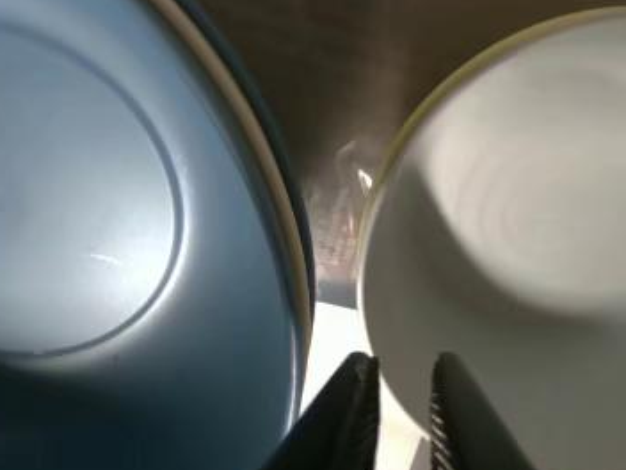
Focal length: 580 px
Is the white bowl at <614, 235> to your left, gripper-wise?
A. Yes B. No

B

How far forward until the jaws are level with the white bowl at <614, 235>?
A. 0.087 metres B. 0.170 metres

A

